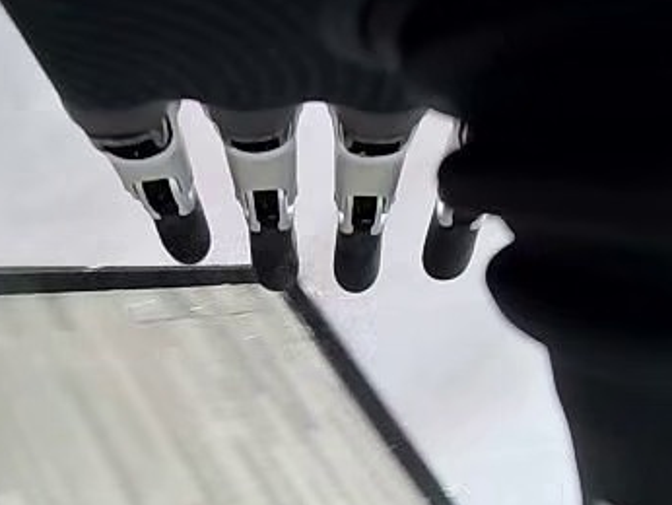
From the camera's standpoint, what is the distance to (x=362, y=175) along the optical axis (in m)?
0.152

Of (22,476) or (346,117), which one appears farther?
(22,476)

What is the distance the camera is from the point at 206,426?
3.073 ft

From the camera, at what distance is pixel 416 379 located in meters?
1.161

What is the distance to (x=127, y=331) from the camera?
0.996m

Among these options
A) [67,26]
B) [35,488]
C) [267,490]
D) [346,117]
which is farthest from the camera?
[267,490]

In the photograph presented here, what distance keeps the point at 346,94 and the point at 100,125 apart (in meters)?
0.048

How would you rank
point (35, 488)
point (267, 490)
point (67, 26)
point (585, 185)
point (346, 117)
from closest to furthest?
point (585, 185) → point (67, 26) → point (346, 117) → point (35, 488) → point (267, 490)

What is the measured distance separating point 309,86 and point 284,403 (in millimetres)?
1059

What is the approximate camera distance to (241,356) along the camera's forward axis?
3.698 ft

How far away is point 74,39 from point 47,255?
0.916 m

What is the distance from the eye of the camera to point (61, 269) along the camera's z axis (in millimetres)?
949

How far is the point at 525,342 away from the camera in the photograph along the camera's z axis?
1.035m

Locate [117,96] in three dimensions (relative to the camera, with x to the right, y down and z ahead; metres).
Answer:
(-0.031, -0.022, 0.093)

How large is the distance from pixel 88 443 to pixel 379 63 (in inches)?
32.74

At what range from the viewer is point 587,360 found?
64 millimetres

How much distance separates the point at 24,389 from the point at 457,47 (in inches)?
34.25

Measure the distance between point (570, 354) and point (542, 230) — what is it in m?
0.014

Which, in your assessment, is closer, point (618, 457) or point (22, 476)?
point (618, 457)

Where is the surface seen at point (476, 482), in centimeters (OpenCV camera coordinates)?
(26.5, 42.9, 108.2)

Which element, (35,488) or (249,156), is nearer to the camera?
(249,156)

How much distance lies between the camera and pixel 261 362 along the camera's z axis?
3.771 ft

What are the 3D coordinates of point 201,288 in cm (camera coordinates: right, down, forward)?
(-26.6, 7.3, 120.0)
